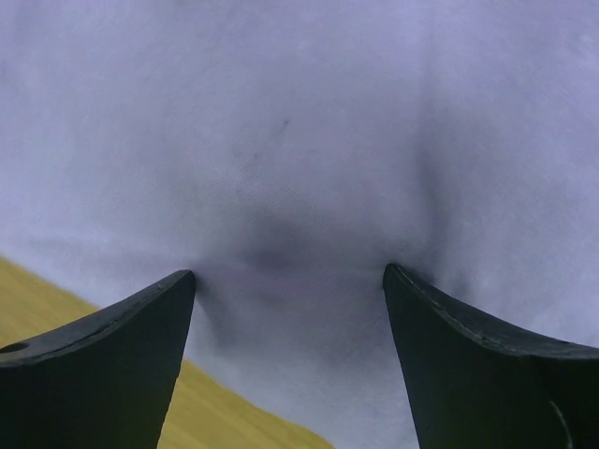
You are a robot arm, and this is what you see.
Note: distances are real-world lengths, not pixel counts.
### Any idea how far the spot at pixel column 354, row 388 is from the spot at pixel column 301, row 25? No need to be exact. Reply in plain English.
Measured point to point, the spot at pixel column 354, row 388 and the spot at pixel column 301, row 25 are 7 inches apart.

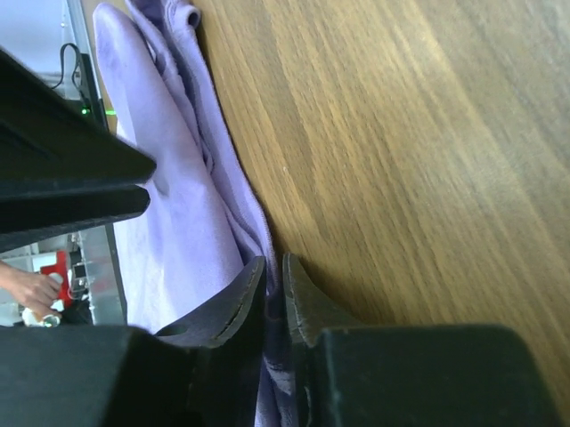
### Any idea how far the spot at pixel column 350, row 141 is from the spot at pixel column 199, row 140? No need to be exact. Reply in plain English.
Measured point to point, the spot at pixel column 350, row 141 and the spot at pixel column 199, row 140 are 4 inches apart.

